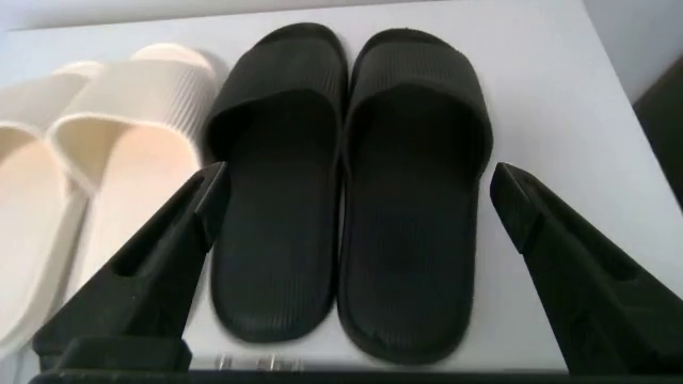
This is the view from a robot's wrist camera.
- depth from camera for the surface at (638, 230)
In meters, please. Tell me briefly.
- The depth of the surface at (638, 230) is 0.230 m.
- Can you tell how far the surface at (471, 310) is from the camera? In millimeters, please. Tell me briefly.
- The surface at (471, 310) has a depth from the camera of 217 mm.
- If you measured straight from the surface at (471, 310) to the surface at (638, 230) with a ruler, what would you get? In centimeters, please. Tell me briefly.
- From the surface at (471, 310) to the surface at (638, 230) it is 12.8 cm.
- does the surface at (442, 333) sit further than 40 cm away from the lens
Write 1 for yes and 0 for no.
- 0
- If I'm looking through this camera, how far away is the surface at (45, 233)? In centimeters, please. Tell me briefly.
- From the viewpoint of this photo, the surface at (45, 233) is 27.0 cm away.
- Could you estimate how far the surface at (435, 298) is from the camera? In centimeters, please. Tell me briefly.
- In camera coordinates, the surface at (435, 298) has a depth of 22.0 cm.
